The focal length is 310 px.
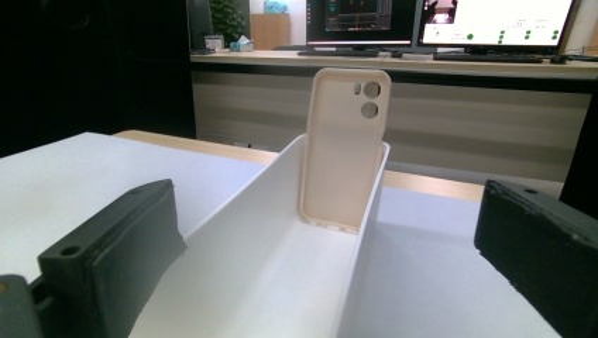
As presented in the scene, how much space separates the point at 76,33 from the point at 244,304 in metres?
1.665

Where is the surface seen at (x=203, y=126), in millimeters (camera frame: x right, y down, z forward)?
(-587, -262, 1899)

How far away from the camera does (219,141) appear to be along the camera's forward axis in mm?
1898

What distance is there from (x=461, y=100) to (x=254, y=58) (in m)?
1.009

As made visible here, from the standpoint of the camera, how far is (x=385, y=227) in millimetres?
343

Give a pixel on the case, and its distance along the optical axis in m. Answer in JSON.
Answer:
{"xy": [342, 158], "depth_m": 0.333}

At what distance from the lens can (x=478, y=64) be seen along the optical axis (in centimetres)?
125.4

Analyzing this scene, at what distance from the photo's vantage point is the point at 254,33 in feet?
13.818

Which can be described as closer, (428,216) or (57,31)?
(428,216)

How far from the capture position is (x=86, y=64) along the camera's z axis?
1444mm

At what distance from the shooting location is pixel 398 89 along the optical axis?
142.3 cm

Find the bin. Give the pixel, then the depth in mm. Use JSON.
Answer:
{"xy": [270, 282], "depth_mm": 270}

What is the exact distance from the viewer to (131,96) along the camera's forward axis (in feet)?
5.058

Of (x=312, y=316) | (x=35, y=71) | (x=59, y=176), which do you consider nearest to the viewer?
(x=312, y=316)

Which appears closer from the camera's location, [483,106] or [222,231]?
[222,231]

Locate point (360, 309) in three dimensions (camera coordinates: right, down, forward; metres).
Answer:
(0.050, 0.114, 0.246)

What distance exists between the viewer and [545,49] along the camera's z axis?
4.522 ft

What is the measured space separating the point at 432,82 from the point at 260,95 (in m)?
0.934

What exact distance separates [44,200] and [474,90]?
1.474 metres
